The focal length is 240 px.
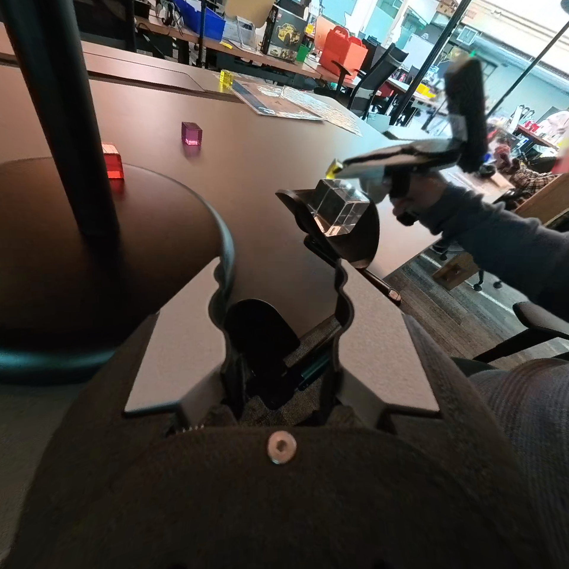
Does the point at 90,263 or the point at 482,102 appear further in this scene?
the point at 482,102

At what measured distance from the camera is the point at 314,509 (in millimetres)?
42

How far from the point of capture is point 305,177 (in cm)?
48.1

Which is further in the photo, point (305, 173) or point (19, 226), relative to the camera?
point (305, 173)

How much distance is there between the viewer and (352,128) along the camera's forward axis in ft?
2.759

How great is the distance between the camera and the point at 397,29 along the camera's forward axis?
15.436ft

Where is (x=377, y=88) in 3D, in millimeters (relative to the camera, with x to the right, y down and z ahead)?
(976, -2049, 2491)

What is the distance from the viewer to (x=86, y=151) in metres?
0.156

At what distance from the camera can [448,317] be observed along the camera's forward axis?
1.788 m

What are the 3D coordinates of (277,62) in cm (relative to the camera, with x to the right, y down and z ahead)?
(-5.6, -171.7, 185.1)

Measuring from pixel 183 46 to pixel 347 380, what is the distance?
2.467 metres

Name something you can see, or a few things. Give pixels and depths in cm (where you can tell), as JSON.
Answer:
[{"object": "red cube", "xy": [112, 161]}, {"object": "clear cube", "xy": [338, 209]}, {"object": "purple cube", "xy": [191, 133], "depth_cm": 39.1}, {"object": "yellow cube", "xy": [334, 166], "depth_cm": 33.6}, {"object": "black pole", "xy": [61, 108], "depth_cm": 13.4}, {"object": "black curved dish", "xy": [360, 243], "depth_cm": 24.4}]

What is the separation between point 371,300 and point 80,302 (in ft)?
0.639

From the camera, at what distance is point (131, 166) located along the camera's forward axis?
0.896ft

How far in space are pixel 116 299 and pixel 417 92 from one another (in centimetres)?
557.9

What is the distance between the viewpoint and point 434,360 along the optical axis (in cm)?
7.4

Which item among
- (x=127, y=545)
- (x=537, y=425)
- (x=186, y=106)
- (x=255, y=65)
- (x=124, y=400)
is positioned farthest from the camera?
(x=255, y=65)

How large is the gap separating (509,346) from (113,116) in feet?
3.586
